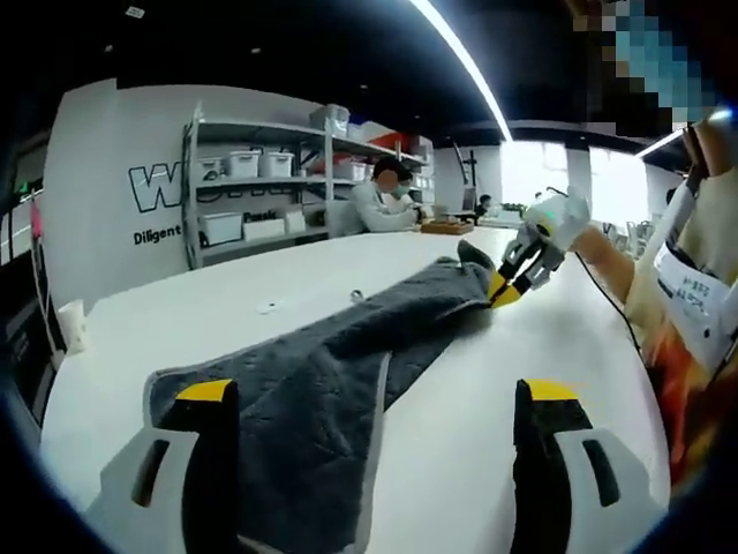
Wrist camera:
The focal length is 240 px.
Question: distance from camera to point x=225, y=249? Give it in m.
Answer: The camera is 1.877 m from point x=225, y=249.

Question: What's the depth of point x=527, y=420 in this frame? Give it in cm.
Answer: About 6.6 cm.

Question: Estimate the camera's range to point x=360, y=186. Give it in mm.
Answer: 1610 mm, roughly.

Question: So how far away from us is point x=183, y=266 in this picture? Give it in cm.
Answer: Close to 193.1 cm.

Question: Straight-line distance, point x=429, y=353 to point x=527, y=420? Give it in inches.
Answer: My estimate is 7.7 in.

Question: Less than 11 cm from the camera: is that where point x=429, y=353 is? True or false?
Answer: False

